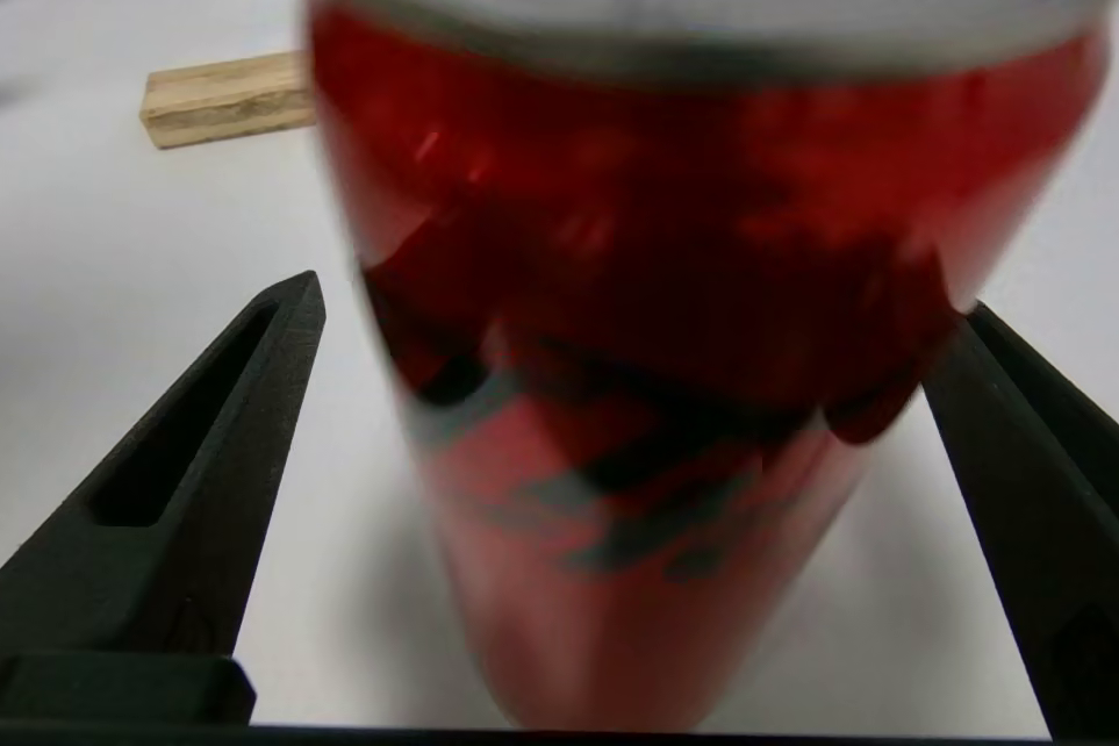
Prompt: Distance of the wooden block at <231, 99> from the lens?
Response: 29.6cm, roughly.

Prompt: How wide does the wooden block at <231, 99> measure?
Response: Approximately 3.1cm.

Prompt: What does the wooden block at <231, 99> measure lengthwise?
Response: I'd say 6.4cm.

